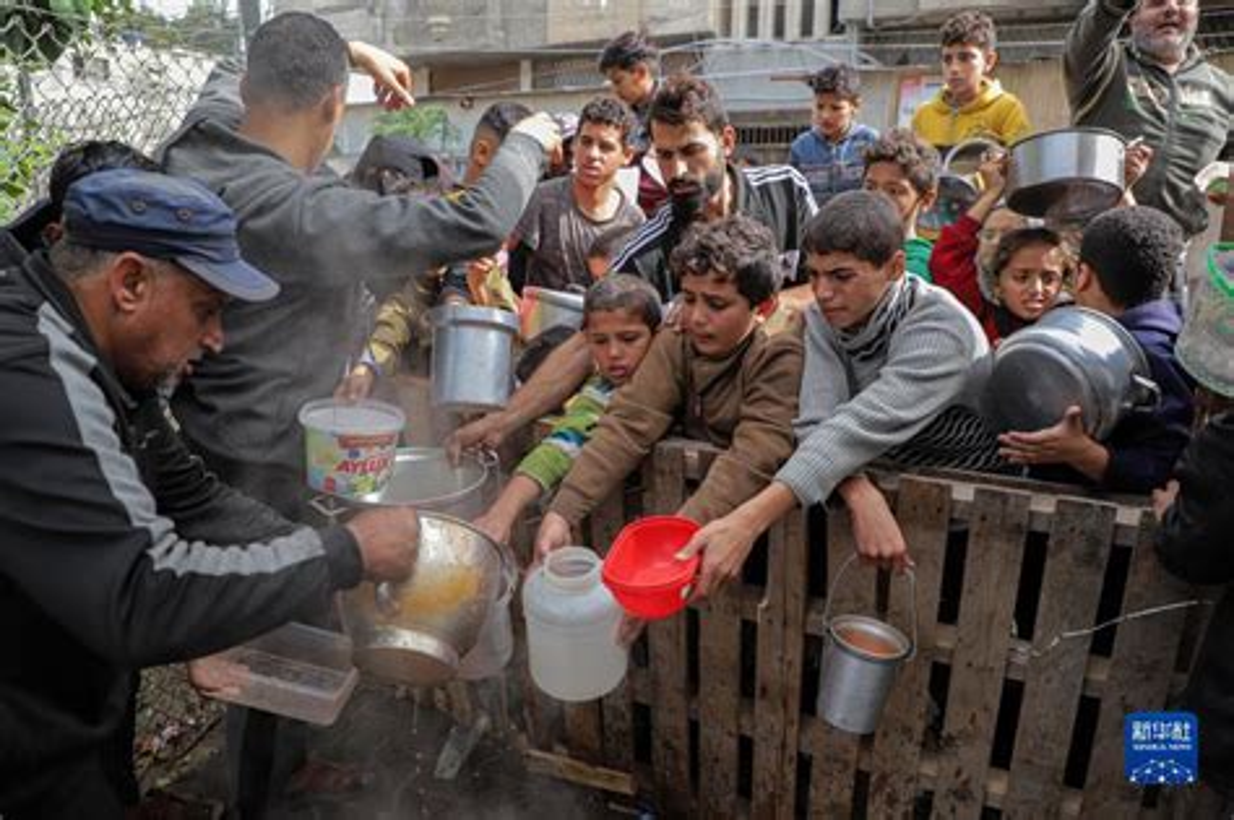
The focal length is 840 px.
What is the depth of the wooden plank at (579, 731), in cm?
325.2
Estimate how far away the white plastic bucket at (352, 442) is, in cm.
237.1
